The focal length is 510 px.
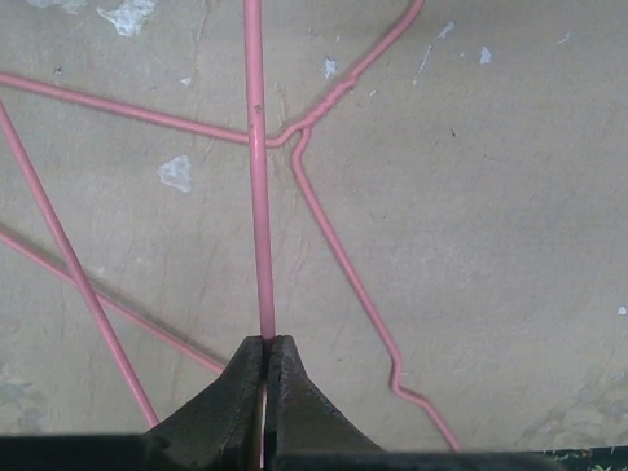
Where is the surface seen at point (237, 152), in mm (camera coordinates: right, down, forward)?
(-36, -39, 238)

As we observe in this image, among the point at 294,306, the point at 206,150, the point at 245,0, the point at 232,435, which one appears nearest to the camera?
the point at 232,435

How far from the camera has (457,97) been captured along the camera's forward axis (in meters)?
0.240

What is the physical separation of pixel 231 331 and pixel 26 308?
0.346 feet

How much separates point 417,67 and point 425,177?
0.051m

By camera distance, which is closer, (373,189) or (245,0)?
(245,0)

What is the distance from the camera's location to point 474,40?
0.766 feet

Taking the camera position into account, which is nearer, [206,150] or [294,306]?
[206,150]

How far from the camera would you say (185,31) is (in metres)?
0.220

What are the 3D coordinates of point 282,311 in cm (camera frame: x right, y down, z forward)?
(-1.7, 4.0, 26.5)

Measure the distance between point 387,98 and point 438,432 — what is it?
0.197 metres

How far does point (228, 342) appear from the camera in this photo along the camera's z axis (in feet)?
0.879

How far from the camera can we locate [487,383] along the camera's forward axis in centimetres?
29.3

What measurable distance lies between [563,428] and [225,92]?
28.0 centimetres

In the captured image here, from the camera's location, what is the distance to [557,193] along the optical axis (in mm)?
260

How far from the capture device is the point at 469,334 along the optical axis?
0.922ft

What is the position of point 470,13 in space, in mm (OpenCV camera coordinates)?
(69, -98, 230)

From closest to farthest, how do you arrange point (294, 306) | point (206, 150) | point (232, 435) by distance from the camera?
point (232, 435)
point (206, 150)
point (294, 306)

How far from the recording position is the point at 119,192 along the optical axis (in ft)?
0.779

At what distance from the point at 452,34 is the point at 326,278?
5.09 inches

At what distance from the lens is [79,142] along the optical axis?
0.751 feet

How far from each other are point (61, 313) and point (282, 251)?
0.119 meters

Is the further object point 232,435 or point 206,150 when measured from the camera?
point 206,150
